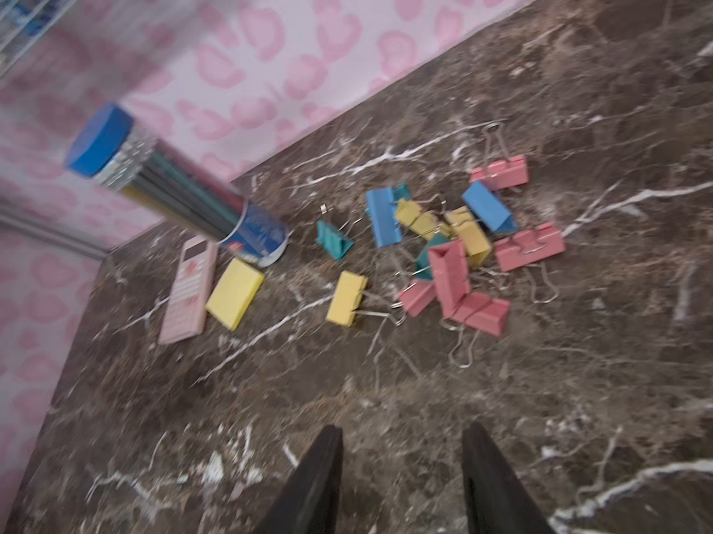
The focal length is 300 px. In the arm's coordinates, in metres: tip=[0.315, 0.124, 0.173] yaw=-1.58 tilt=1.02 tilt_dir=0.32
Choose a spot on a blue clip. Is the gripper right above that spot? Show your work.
Blue clip: at (479, 199)
Spot straight below the gripper: (499, 441)
Error right in the picture ≈ 0.014 m (measured in the arm's xy plane; from this camera angle, the point appears left of the landing spot)
Error up in the picture ≈ 0.183 m
Picture right, in the arm's axes = (cos(yaw), sin(yaw)) = (cos(-1.58), sin(-1.58)) = (-0.009, -1.000)
Picture up, in the arm's axes = (-sin(yaw), cos(yaw)) = (1.000, -0.009)
Move = error right * picture right + error up * picture up = 0.014 * (-0.009, -1.000) + 0.183 * (1.000, -0.009) = (0.183, -0.016) m
Target = tip + move = (0.315, 0.124) + (0.183, -0.016) = (0.498, 0.108) m
Distance to move = sqrt(0.183^2 + (-0.016)^2) = 0.184 m
Lined up (within 0.02 m)? 0.184 >= 0.02, so no
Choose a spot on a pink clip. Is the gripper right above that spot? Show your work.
Pink clip: at (536, 243)
Spot straight below the gripper: (499, 441)
Error right in the picture ≈ 0.052 m
Error up in the picture ≈ 0.134 m
Picture right, in the arm's axes = (cos(yaw), sin(yaw)) = (cos(-1.58), sin(-1.58)) = (-0.009, -1.000)
Picture up, in the arm's axes = (-sin(yaw), cos(yaw)) = (1.000, -0.009)
Move = error right * picture right + error up * picture up = 0.052 * (-0.009, -1.000) + 0.134 * (1.000, -0.009) = (0.134, -0.053) m
Target = tip + move = (0.315, 0.124) + (0.134, -0.053) = (0.449, 0.071) m
Distance to move = sqrt(0.134^2 + (-0.053)^2) = 0.144 m
Lined up (within 0.02 m)? 0.144 >= 0.02, so no
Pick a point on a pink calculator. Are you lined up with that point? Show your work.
Pink calculator: at (183, 324)
Spot straight below the gripper: (499, 441)
Error right in the picture ≈ -0.410 m
Error up in the picture ≈ 0.130 m
Picture right, in the arm's axes = (cos(yaw), sin(yaw)) = (cos(-1.58), sin(-1.58)) = (-0.009, -1.000)
Picture up, in the arm's axes = (-sin(yaw), cos(yaw)) = (1.000, -0.009)
Move = error right * picture right + error up * picture up = -0.410 * (-0.009, -1.000) + 0.130 * (1.000, -0.009) = (0.134, 0.409) m
Target = tip + move = (0.315, 0.124) + (0.134, 0.409) = (0.449, 0.533) m
Distance to move = sqrt(0.134^2 + 0.409^2) = 0.430 m
Lined up (within 0.02 m)? 0.430 >= 0.02, so no
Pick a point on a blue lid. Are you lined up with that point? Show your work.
Blue lid: at (99, 141)
Spot straight below the gripper: (499, 441)
Error right in the picture ≈ -0.248 m
Error up in the picture ≈ 0.198 m
Picture right, in the arm's axes = (cos(yaw), sin(yaw)) = (cos(-1.58), sin(-1.58)) = (-0.009, -1.000)
Picture up, in the arm's axes = (-sin(yaw), cos(yaw)) = (1.000, -0.009)
Move = error right * picture right + error up * picture up = -0.248 * (-0.009, -1.000) + 0.198 * (1.000, -0.009) = (0.200, 0.246) m
Target = tip + move = (0.315, 0.124) + (0.200, 0.246) = (0.515, 0.370) m
Distance to move = sqrt(0.200^2 + 0.246^2) = 0.317 m
Lined up (within 0.02 m)? 0.317 >= 0.02, so no
